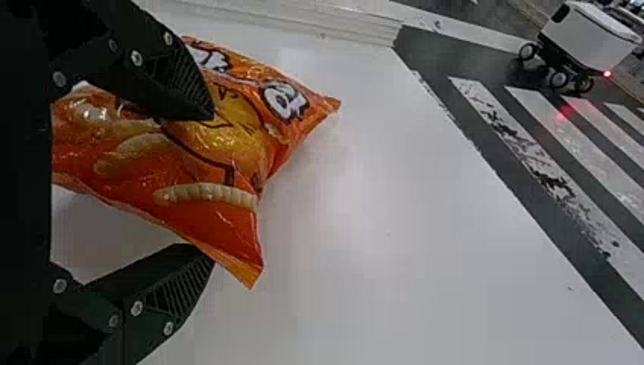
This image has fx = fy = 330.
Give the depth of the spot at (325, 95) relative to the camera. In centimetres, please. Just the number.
40.8

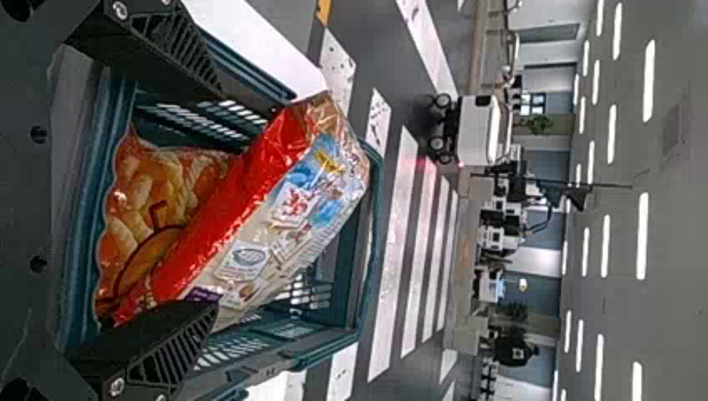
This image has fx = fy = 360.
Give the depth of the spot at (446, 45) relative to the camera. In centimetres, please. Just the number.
457.5

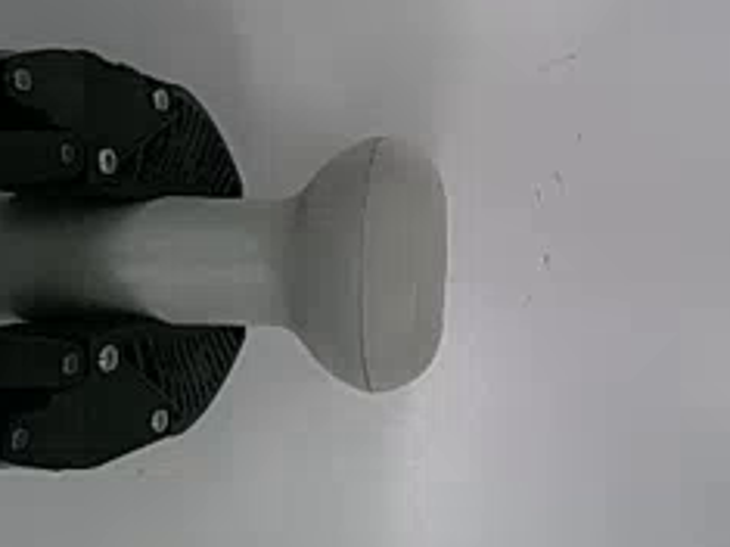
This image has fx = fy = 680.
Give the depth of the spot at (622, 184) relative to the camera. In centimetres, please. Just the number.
30.4

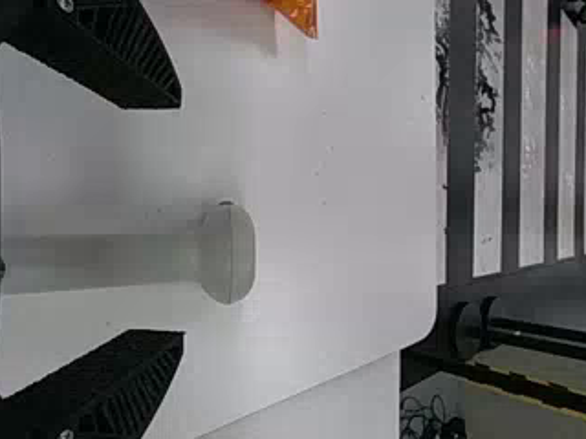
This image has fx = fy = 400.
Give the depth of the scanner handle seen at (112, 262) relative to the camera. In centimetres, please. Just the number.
27.3

